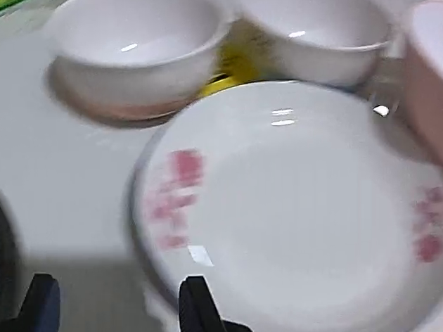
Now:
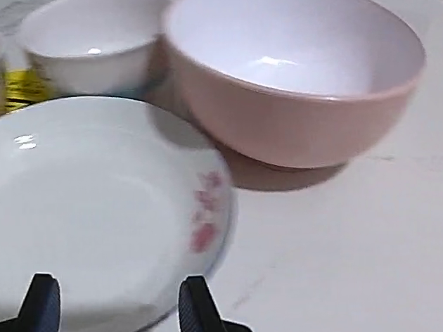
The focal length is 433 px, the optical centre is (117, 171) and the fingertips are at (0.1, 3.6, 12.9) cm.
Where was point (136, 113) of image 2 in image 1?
[358, 112]
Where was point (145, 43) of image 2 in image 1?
[376, 47]
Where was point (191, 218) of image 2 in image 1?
[411, 227]
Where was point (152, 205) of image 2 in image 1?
[380, 210]
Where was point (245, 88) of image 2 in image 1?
out of view
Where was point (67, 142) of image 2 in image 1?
[300, 130]
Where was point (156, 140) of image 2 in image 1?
[376, 144]
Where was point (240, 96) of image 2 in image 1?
out of view
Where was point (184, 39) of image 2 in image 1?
[435, 56]
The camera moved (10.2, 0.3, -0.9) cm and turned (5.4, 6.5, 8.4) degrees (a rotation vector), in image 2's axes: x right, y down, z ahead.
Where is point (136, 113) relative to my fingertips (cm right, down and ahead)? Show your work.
Match in image 1: (358, 112)
Lens distortion: too large to triangulate
Estimated depth ≈ 25.8 cm
Right of the camera = (x - centre x) * depth / focal length = (136 - 117) * 25.8 / 433 = 1.1 cm
Down from the camera = (y - centre y) * depth / focal length = (113 - 171) * 25.8 / 433 = -3.5 cm
Offset = (right, down, depth) - fingertips = (1.1, -3.5, 25.8) - (0.1, 3.6, 12.9) = (1.0, -7.1, 12.9) cm
Between the fingers? no
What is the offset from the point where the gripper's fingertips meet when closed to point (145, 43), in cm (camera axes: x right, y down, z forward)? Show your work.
Match in image 1: (376, 47)
Lens distortion: too large to triangulate
Estimated depth ≈ 24.9 cm
Right of the camera ≈ 1.7 cm
Down from the camera ≈ -7.6 cm
Offset = (right, down, depth) - fingertips = (1.7, -7.6, 24.9) - (0.1, 3.6, 12.9) = (1.6, -11.2, 12.0) cm
Between the fingers? no
